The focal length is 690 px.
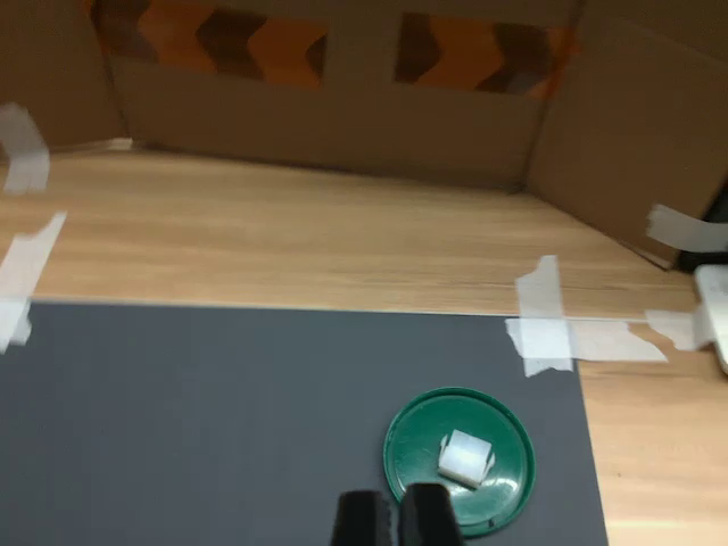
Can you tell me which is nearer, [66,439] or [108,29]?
[66,439]

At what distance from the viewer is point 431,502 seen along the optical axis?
102mm

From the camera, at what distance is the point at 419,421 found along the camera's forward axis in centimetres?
41.7

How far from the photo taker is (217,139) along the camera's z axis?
0.538 meters

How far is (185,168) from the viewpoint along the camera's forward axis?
546 millimetres

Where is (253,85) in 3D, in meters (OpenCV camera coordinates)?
(-0.079, -0.133, 0.490)

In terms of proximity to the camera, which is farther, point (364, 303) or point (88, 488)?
point (364, 303)

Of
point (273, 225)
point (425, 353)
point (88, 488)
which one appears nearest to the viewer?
point (88, 488)

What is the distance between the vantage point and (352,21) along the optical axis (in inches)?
17.10

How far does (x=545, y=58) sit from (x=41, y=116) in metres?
0.363

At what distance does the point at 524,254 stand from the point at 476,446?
0.157 metres

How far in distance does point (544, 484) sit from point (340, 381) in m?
0.134

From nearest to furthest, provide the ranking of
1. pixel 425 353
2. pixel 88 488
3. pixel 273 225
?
pixel 88 488 → pixel 425 353 → pixel 273 225

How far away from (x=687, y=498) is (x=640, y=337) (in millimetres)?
107

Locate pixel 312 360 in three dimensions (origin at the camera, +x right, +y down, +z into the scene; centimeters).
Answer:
(-3.4, 5.5, 44.5)

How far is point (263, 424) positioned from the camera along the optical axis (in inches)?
16.45

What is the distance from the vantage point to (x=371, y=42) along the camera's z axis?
0.446m

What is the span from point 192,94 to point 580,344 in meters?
0.323

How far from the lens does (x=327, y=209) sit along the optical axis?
20.60 inches

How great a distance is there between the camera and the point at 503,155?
1.670ft

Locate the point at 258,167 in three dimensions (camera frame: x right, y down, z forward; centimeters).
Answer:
(-8.5, -8.5, 54.8)

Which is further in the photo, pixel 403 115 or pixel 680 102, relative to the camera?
pixel 403 115

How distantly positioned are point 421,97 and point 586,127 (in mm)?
111
